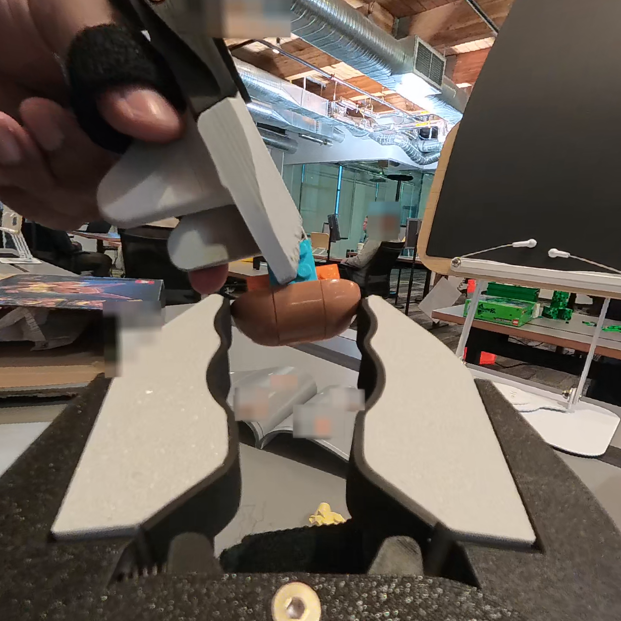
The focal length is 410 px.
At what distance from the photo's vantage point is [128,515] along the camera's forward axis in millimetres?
62

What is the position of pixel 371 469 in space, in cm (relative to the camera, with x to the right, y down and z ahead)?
(1.1, 2.9, 7.2)

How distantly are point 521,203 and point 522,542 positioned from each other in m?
0.557

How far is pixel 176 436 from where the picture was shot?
2.96 inches

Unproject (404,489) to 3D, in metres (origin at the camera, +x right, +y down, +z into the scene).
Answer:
(0.016, 0.031, 0.068)

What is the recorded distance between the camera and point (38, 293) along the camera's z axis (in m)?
0.526

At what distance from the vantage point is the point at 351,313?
0.454 ft

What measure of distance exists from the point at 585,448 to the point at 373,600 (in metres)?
0.444

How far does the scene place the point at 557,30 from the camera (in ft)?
1.902

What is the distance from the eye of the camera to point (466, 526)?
2.49 inches

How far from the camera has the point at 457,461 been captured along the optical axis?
0.243ft

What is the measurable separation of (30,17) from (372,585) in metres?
0.193

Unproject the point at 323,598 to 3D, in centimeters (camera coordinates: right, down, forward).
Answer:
(0.2, 3.7, 5.0)

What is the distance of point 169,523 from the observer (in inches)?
2.46

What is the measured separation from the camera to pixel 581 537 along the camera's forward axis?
0.207ft
